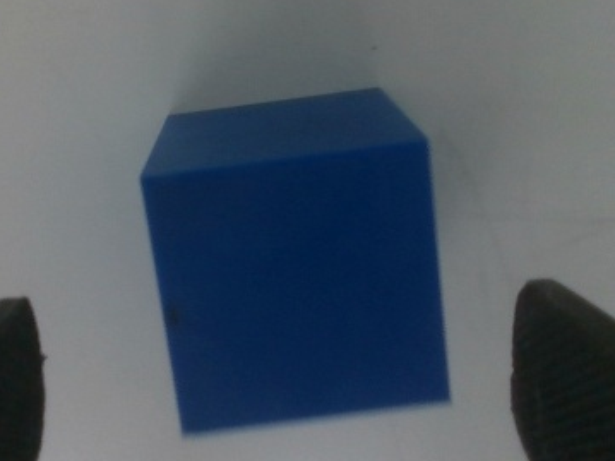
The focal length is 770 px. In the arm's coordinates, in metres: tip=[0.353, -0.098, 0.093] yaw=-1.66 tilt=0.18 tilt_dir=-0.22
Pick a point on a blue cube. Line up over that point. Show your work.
Blue cube: at (297, 256)
Spot straight below the gripper: (284, 296)
Gap right in the image: about 0.002 m
Gap up in the image: about 0.008 m
Image right, in the arm's axes = (cos(yaw), sin(yaw)) = (cos(-1.66), sin(-1.66)) = (-0.089, -0.996)
Image up, in the arm's axes = (-sin(yaw), cos(yaw)) = (0.996, -0.089)
Move = gap right * image right + gap up * image up = 0.002 * (-0.089, -0.996) + 0.008 * (0.996, -0.089) = (0.008, -0.003) m
Goal = tip + move = (0.353, -0.098) + (0.008, -0.003) = (0.361, -0.101) m
Length of the move = sqrt(0.008^2 + (-0.003)^2) = 0.009 m
Already lined up (within 0.02 m)? 0.009 < 0.02, so yes
